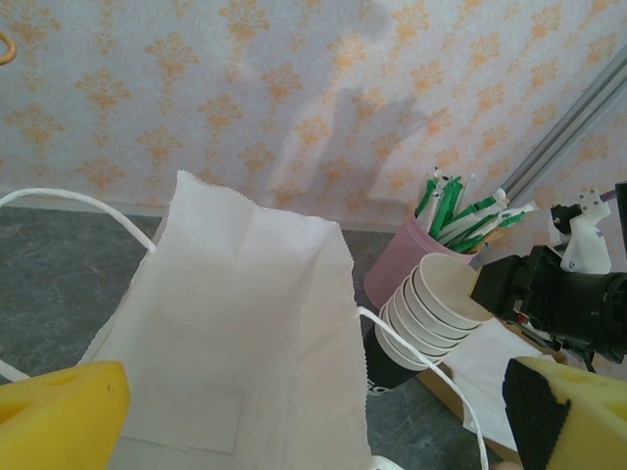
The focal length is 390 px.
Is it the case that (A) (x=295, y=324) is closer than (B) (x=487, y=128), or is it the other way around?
(A) (x=295, y=324)

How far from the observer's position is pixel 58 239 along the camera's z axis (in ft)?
1.574

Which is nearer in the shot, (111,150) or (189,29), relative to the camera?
(189,29)

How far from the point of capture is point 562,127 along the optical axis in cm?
72.0

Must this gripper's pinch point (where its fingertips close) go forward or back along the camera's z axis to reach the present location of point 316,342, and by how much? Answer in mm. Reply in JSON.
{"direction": "forward", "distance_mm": 138}

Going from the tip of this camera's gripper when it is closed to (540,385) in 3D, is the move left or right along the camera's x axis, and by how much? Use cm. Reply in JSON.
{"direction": "right", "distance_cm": 4.6}

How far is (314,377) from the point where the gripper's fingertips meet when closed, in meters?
0.132

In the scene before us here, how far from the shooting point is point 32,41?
40.6 centimetres

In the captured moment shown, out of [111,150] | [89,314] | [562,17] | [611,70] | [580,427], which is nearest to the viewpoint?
[580,427]

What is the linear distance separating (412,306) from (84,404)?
0.345 m

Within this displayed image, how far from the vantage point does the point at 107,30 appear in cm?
41.9

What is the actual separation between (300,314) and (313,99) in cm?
38.1

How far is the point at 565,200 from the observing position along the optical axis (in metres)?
0.738

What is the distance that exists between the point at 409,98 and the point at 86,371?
1.984 feet

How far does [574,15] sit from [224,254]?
63.9 cm

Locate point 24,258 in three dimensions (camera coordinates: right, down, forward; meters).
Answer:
(-0.333, 0.026, 0.447)

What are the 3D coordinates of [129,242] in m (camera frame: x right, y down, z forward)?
(-0.242, 0.009, 0.518)

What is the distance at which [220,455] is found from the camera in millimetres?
375

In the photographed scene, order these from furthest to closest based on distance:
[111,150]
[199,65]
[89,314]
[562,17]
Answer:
1. [562,17]
2. [111,150]
3. [199,65]
4. [89,314]

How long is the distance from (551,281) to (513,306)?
0.036 meters

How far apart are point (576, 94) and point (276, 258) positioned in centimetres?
70.6

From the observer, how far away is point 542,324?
30.8cm

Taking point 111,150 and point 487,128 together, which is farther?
point 487,128

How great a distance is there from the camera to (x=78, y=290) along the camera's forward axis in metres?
0.444

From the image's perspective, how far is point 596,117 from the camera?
0.686 m

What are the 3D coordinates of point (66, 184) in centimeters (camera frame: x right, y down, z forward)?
(-33.9, -7.2, 53.4)

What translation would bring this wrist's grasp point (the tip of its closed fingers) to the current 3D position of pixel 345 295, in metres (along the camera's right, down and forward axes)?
(0.020, 0.000, 0.132)
